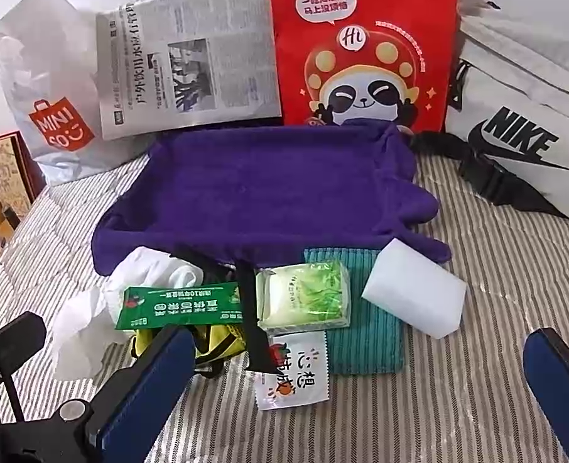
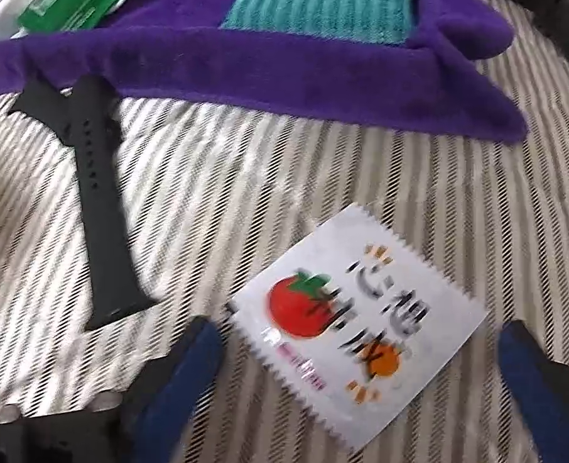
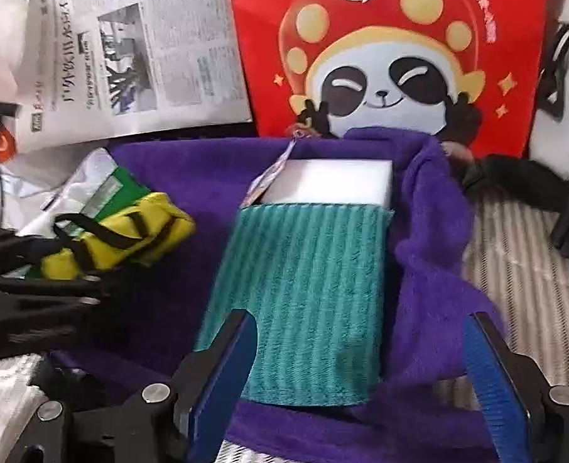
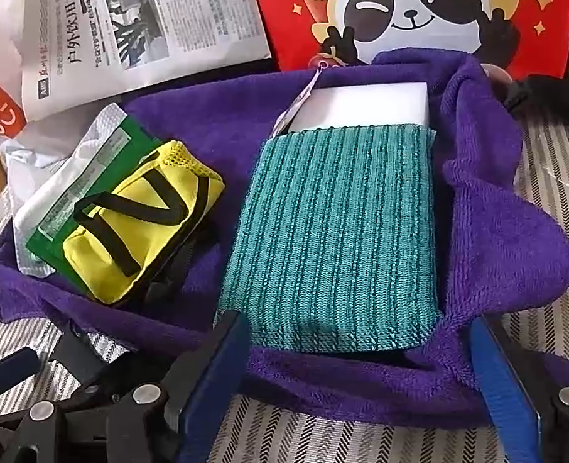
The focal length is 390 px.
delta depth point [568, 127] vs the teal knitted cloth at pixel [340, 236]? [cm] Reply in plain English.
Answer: Just about 5.3 centimetres.
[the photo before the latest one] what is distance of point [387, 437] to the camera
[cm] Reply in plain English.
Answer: The depth is 12.5 centimetres.
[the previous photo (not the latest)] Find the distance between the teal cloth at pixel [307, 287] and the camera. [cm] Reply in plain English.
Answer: Approximately 18.0 centimetres.
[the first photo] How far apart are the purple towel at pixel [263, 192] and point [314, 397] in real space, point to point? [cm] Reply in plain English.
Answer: I get 27.2 centimetres.
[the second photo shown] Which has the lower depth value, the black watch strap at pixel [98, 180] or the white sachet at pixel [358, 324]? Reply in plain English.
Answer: The white sachet is nearer the lens.
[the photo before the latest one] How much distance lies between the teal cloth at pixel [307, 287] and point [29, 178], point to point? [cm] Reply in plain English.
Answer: They're about 41.6 centimetres apart.
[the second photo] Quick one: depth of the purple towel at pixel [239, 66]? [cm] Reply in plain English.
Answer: About 15.7 centimetres.
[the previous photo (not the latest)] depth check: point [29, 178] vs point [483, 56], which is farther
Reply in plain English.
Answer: Point [29, 178] is deeper.
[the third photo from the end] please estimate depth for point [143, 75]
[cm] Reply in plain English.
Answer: Its depth is about 17.3 centimetres.
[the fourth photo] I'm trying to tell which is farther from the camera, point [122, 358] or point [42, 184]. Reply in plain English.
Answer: That's point [42, 184].
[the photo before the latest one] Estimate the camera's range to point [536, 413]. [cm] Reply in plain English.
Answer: Point [536, 413] sits about 6.2 centimetres away.
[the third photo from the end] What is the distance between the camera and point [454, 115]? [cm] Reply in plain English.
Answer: Estimated at 15.2 centimetres.
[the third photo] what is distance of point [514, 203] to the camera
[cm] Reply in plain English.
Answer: Depth: 24.8 centimetres.
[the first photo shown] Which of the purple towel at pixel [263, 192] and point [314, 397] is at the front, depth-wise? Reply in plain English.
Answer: It's point [314, 397].
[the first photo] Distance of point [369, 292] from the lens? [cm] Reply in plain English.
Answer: 30.5 centimetres, roughly.
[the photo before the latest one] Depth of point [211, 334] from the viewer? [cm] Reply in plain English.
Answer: Its depth is about 17.7 centimetres.
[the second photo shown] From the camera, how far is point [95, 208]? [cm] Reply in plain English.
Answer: Estimated at 15.1 centimetres.
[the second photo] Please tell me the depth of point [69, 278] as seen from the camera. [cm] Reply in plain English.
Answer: Roughly 13.8 centimetres from the viewpoint.
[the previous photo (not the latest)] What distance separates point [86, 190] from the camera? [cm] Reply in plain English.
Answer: The camera is 30.0 centimetres from point [86, 190].
